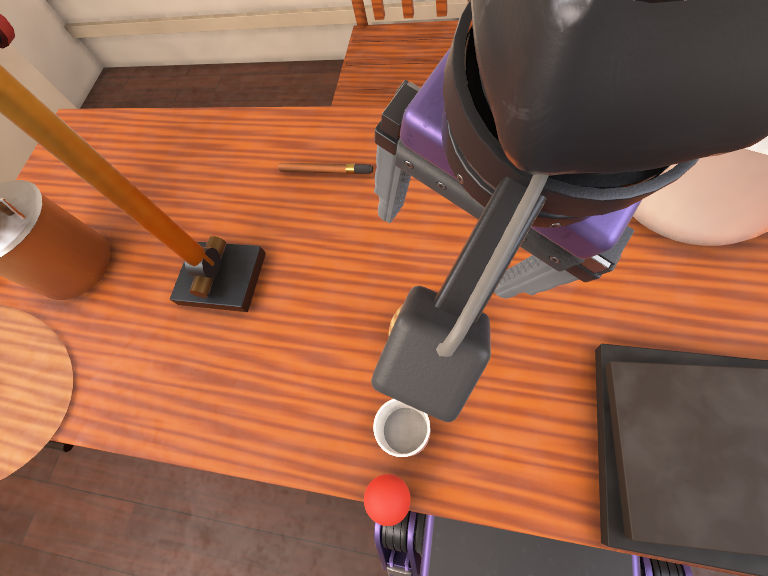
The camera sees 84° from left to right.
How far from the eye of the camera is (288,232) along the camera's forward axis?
0.74 metres

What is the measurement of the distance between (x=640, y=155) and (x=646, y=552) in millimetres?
530

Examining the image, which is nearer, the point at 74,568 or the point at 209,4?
the point at 74,568

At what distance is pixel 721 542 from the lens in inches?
16.86

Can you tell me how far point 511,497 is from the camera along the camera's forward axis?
0.52 metres

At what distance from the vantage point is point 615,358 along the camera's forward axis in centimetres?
53.9

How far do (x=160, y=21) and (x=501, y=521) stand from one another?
2424mm

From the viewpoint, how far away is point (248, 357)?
65.3cm

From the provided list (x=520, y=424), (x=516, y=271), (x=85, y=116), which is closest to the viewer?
(x=516, y=271)

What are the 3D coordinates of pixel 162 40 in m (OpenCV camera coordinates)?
(-1.095, -1.223, 2.110)

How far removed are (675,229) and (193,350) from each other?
2.400ft

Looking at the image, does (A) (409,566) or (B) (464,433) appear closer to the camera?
(B) (464,433)

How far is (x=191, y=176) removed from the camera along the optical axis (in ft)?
2.72

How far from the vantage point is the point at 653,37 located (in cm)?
6.6

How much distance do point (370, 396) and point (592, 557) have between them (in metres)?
0.43

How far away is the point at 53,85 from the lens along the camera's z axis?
194.9 centimetres

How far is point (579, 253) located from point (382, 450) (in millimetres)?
481

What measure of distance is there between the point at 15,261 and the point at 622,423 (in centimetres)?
85.9

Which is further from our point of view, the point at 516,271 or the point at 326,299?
the point at 326,299

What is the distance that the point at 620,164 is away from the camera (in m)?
0.09

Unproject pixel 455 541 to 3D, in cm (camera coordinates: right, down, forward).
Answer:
(11.5, 40.8, 68.7)

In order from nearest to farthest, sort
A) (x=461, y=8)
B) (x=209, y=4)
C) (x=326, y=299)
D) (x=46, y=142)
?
(x=46, y=142) < (x=326, y=299) < (x=461, y=8) < (x=209, y=4)

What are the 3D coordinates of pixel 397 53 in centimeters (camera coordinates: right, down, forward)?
(4.0, -69.3, 126.2)
